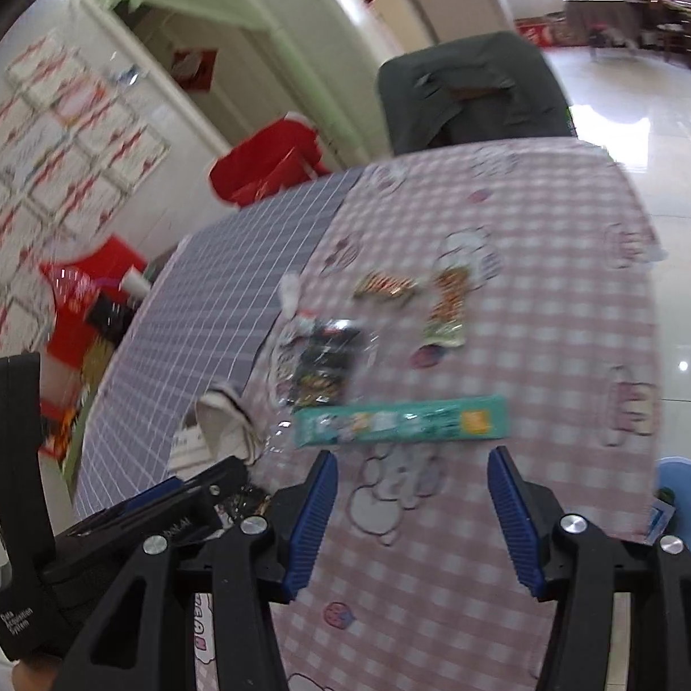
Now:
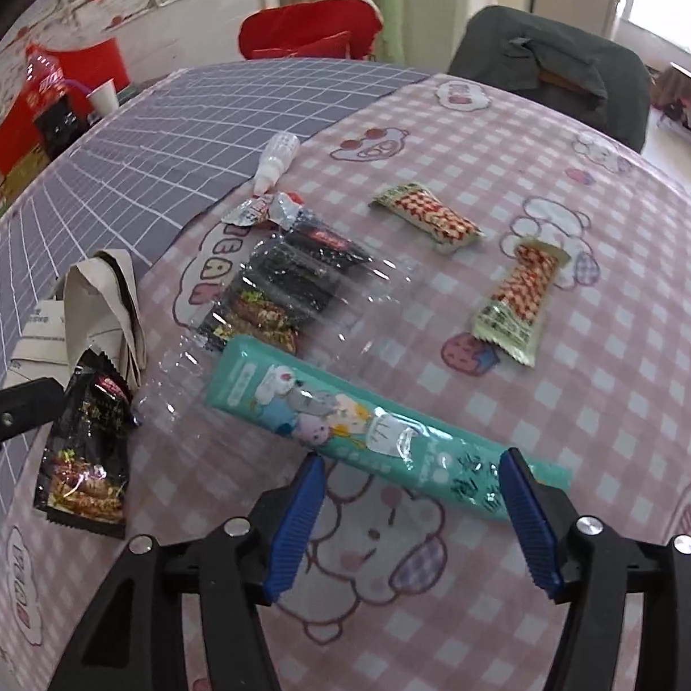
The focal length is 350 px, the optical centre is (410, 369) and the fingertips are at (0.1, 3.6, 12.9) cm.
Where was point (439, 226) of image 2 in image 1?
[388, 294]
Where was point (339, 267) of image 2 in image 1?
[346, 343]
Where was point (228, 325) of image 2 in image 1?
[301, 396]
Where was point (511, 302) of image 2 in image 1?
[439, 316]
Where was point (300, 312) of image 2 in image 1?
[333, 375]
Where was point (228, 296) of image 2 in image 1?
[296, 382]
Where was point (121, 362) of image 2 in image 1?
[248, 442]
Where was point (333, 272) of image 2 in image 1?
[343, 348]
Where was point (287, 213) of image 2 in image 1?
[307, 325]
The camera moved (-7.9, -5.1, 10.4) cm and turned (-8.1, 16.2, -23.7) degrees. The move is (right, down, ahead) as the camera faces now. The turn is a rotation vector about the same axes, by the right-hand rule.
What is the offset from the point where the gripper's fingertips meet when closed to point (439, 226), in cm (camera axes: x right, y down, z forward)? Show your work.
Match in image 1: (388, 294)
Lens distortion: small
With the camera's turn undone = (388, 294) rotated by (8.1, -16.2, 23.7) degrees = (331, 212)
Disparity in x = 331 - 439 = -108 px
Pixels from centre = 331 - 410 = -79 px
Depth = (focal length * move right - pixels from centre * move ahead) / disparity = (350 * (-7.9) - (-79) * 10.4) / (-108) = (-2765 - (-821.6)) / (-108) = -1943.4 / (-108) = 18.0 cm
Right of the camera ≈ 1.6 cm
Down from the camera ≈ -7.8 cm
Offset = (right, down, depth) - fingertips = (1.6, -7.8, 18.0) - (0.1, 3.6, 12.9) = (1.5, -11.4, 5.1) cm
Between the fingers? no
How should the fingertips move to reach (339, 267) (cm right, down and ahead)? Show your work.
Match in image 1: (346, 343)
Lens distortion: small
With the camera's turn undone = (346, 343) rotated by (8.1, -16.2, 23.7) degrees = (264, 240)
Disparity in x = 264 - 339 = -75 px
Pixels from centre = 264 - 410 = -146 px
Depth = (focal length * move right - pixels from centre * move ahead) / disparity = (350 * (-7.9) - (-146) * 10.4) / (-75) = (-2765 - (-1518.4)) / (-75) = -1246.6 / (-75) = 16.6 cm
Right of the camera ≈ -3.5 cm
Down from the camera ≈ -5.0 cm
Offset = (right, down, depth) - fingertips = (-3.5, -5.0, 16.6) - (0.1, 3.6, 12.9) = (-3.6, -8.6, 3.7) cm
Between the fingers? no
